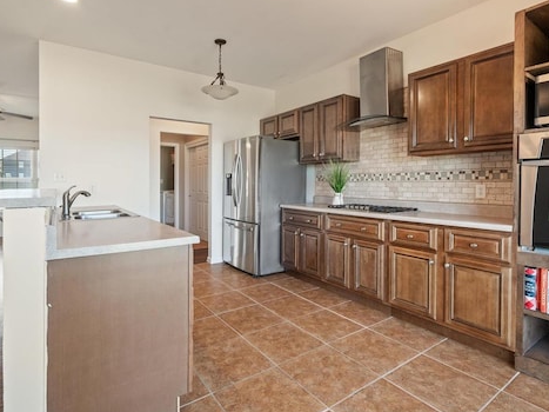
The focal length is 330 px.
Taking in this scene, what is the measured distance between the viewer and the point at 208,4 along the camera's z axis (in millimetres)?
2734

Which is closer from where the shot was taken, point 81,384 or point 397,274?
point 81,384

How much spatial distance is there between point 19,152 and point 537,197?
28.8 feet

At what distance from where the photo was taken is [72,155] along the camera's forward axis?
3.59 m

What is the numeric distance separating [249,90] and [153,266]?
13.2 feet

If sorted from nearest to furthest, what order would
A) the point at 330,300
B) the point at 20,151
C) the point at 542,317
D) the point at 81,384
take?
1. the point at 81,384
2. the point at 542,317
3. the point at 330,300
4. the point at 20,151

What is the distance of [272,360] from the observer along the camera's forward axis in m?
2.14

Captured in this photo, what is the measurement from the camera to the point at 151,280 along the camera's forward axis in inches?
59.1

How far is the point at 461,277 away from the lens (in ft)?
7.64

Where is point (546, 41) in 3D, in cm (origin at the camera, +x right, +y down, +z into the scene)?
(183, -110, 220)

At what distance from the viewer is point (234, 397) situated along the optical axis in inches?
69.8

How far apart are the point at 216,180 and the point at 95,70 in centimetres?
199

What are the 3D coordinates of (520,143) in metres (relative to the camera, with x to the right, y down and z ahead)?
(1.48, -0.38, 1.98)

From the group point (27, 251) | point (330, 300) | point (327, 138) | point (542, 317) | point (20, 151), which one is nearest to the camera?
point (27, 251)

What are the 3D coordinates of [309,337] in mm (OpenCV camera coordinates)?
(264, 989, 2474)

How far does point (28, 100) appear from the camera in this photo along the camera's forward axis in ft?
19.2

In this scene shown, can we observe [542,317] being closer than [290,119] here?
Yes

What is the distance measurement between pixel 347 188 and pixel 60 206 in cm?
304

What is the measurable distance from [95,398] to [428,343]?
84.9 inches

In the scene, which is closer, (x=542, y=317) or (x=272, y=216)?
(x=542, y=317)

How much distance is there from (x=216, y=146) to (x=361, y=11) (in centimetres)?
256

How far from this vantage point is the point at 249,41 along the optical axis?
11.4ft

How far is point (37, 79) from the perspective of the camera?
15.6ft
